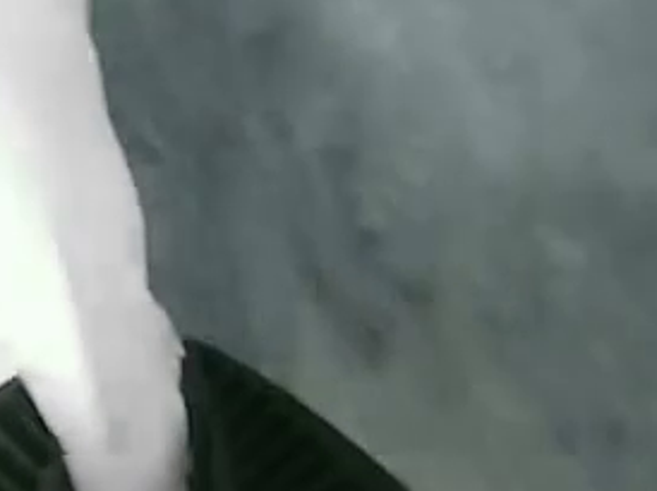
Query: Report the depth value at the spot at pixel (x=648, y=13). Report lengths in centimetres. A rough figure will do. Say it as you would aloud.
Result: fourteen centimetres
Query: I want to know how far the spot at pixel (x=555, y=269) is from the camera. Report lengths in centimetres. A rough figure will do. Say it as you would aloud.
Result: sixteen centimetres
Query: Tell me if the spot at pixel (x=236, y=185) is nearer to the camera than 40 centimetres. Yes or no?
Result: yes
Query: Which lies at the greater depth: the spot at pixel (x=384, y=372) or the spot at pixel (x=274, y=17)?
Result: the spot at pixel (x=384, y=372)
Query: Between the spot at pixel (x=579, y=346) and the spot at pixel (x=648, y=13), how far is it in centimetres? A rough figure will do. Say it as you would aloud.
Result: five centimetres
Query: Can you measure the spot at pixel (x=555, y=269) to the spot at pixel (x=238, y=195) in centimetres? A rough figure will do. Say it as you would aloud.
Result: five centimetres
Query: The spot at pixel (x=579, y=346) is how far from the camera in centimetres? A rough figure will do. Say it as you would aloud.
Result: seventeen centimetres
